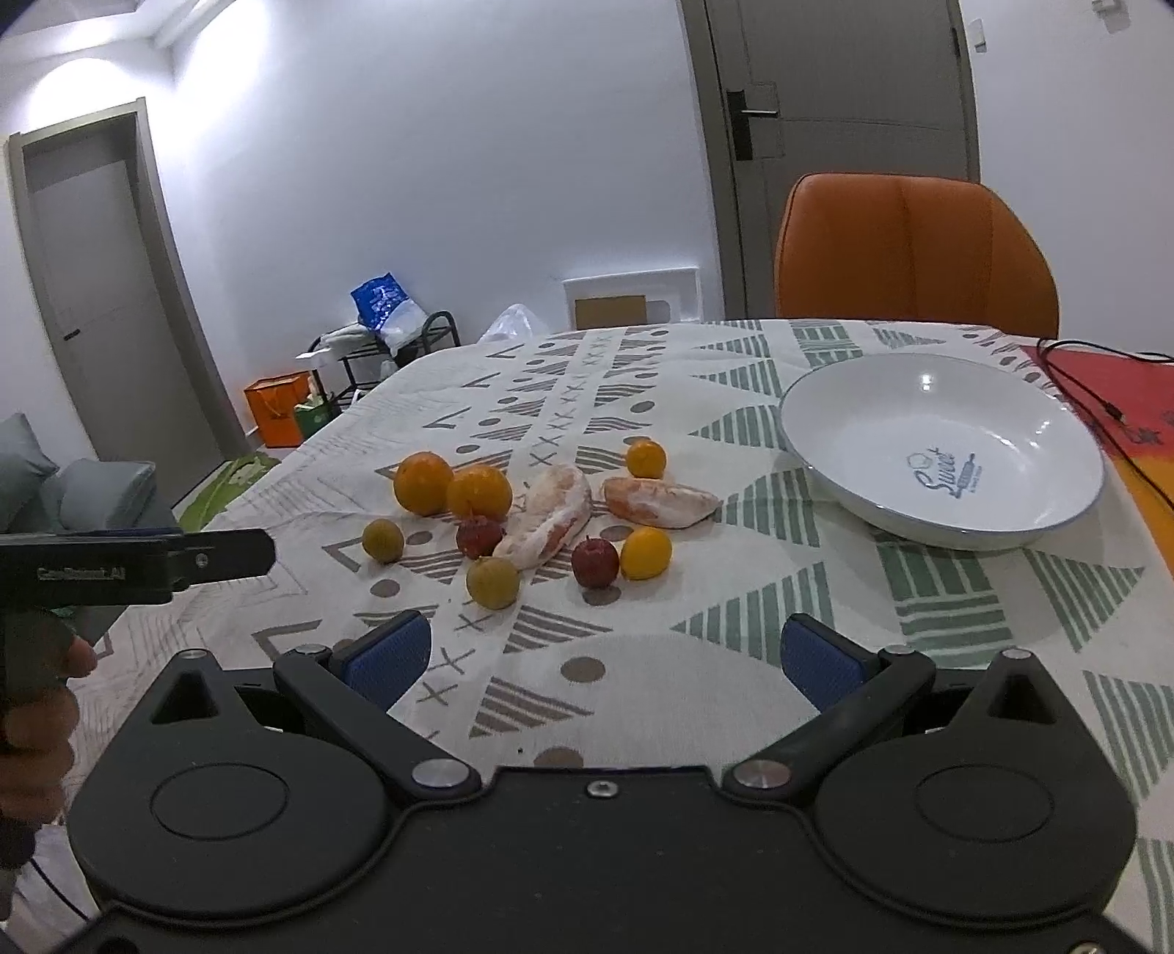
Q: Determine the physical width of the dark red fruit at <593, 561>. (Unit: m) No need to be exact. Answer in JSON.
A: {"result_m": 0.02}
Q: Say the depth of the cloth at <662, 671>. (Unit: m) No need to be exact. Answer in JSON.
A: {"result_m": 0.22}
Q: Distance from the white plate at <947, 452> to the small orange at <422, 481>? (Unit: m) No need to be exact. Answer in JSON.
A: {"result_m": 0.33}
